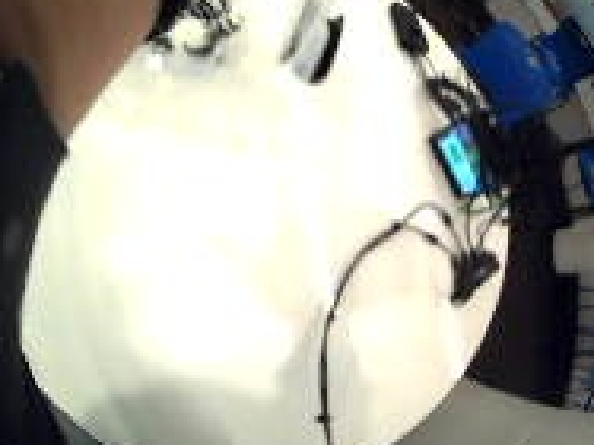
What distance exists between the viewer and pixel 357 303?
0.31 metres

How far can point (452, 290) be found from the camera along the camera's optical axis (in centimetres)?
34.2

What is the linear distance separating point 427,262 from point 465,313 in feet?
0.41

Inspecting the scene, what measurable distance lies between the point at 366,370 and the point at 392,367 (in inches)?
1.53

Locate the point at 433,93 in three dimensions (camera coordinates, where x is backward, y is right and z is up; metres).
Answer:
(-0.352, 0.228, 0.204)

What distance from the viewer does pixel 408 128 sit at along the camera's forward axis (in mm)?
342

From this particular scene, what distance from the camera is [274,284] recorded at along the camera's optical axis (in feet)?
0.92

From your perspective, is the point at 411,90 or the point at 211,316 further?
the point at 411,90

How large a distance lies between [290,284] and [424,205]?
0.691 feet

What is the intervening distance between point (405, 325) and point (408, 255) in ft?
0.32

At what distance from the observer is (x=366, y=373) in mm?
308

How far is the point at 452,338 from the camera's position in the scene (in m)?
0.34

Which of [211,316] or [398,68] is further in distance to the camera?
[398,68]

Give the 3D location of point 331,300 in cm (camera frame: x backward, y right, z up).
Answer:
(-29.8, 3.9, -9.2)

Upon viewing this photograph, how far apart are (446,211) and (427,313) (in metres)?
0.15

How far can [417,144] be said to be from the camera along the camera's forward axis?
1.127ft

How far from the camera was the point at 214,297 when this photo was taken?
10.16 inches

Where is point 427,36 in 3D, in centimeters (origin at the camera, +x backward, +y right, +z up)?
(-38.0, 26.3, 35.9)

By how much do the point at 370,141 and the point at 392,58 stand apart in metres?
0.17

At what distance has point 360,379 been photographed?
0.31m
